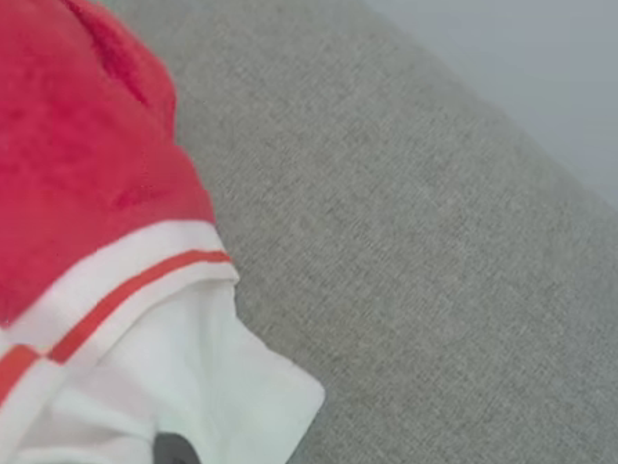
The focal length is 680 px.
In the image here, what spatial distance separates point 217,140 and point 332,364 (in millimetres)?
84

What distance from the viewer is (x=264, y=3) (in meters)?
0.281

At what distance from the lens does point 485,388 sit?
0.774 ft

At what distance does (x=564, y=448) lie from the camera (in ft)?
0.786

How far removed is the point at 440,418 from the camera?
0.223 metres

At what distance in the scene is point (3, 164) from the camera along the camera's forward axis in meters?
0.142

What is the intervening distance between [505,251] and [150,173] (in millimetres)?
157

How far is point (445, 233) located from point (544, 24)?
23.0 centimetres

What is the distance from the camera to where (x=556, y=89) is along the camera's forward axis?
0.463 m

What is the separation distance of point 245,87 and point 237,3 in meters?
0.041

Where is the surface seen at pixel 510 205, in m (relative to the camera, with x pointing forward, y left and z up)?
(0.283, -0.073, 0.008)

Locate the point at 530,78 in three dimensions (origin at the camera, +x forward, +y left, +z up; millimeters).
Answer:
(466, -127, 88)

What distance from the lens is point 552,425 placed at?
0.241m

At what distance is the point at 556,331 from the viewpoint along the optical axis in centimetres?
26.1

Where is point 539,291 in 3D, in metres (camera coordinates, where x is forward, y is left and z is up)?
(0.267, -0.079, -0.023)

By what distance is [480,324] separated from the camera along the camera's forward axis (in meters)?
0.247
